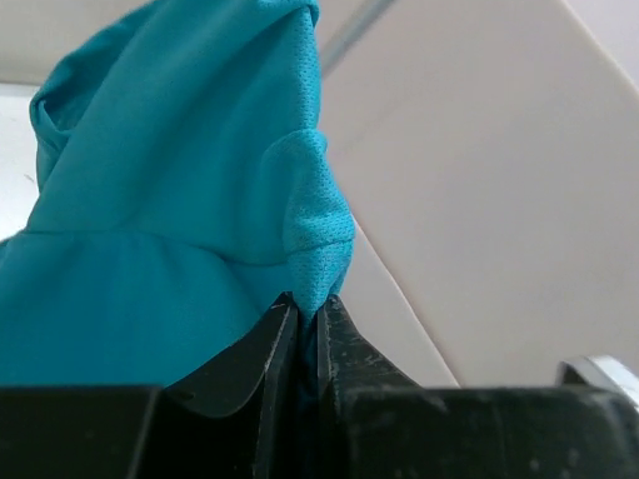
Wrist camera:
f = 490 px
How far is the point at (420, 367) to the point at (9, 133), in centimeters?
~61.1 cm.
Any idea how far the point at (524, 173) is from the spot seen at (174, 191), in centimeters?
~54.0 cm.
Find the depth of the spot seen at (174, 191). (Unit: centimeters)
~16.1 cm.
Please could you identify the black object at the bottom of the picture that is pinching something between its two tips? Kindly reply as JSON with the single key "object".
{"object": "gripper"}
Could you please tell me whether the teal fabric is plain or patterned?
Plain, with some folds
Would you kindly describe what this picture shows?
A black gripper is holding up a piece of teal fabric in front of pale, plain surfaces.
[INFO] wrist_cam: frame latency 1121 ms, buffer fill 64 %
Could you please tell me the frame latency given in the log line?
1121 ms
